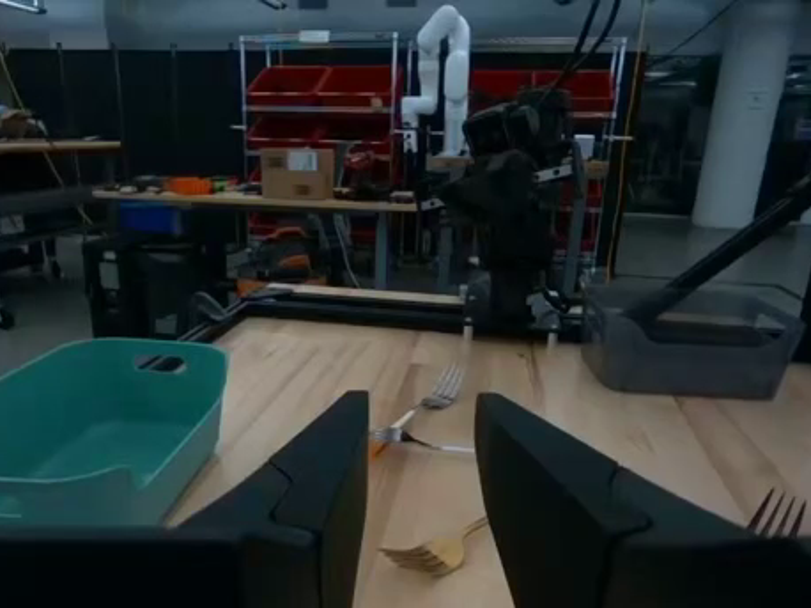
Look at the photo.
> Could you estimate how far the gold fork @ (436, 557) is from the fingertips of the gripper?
26.5cm
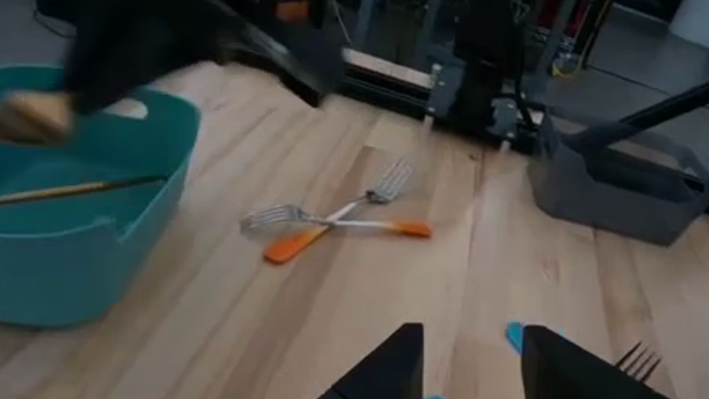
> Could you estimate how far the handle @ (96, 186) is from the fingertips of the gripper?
39.8cm
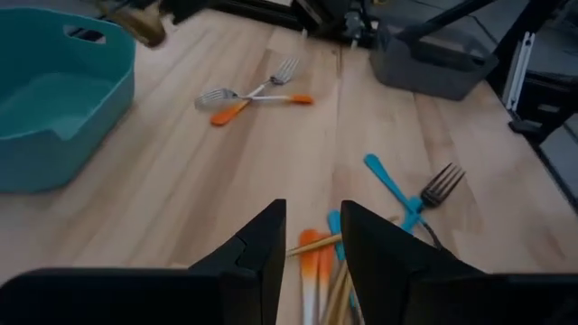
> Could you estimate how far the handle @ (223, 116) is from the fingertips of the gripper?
28.9cm
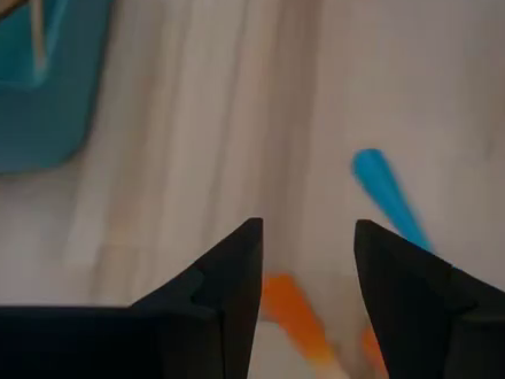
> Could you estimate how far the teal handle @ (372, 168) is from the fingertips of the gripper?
9.1cm
